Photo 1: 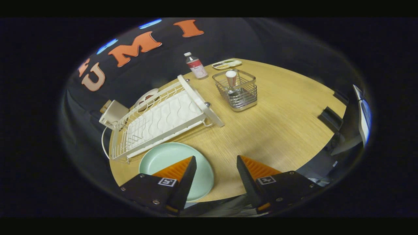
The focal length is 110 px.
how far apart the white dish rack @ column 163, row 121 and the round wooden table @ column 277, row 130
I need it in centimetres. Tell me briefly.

That's roughly 35.3cm.

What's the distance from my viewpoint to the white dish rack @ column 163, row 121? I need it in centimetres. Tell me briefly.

Estimated at 35.3cm.

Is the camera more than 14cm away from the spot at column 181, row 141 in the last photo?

Yes

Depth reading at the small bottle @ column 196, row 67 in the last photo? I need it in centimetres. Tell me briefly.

Maybe 41.9cm.

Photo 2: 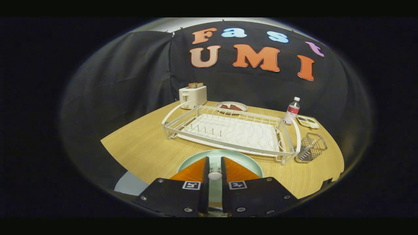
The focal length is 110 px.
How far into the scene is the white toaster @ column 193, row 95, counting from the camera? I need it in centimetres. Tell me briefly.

Close to 59.3cm.

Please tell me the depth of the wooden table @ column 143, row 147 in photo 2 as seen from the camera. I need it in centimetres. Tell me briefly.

I'd say 31.5cm.

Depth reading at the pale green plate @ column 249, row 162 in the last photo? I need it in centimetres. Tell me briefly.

Maybe 24.7cm.

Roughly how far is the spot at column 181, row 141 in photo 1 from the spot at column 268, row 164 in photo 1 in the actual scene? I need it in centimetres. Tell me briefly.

Looks like 22.1cm.

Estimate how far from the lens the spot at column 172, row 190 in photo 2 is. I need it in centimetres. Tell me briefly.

It's 6.0cm away.

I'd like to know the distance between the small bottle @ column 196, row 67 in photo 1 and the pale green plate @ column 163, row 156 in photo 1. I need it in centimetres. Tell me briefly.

approx 42.8cm

